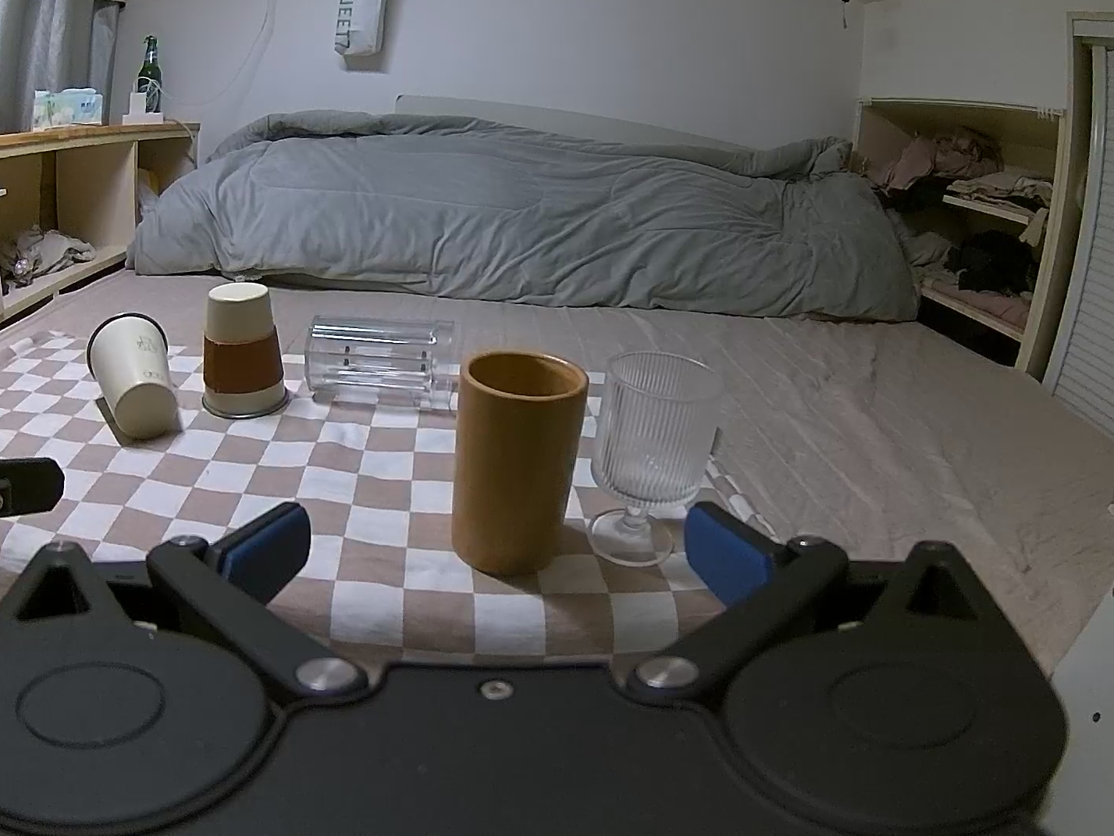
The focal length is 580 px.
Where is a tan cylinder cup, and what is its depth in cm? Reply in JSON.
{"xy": [521, 404], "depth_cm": 29.1}
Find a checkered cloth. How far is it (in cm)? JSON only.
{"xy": [382, 587], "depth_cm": 31.2}
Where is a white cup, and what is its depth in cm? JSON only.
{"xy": [127, 351], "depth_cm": 42.0}
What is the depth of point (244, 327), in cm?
46.1
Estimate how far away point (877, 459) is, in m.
0.63
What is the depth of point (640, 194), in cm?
130.0
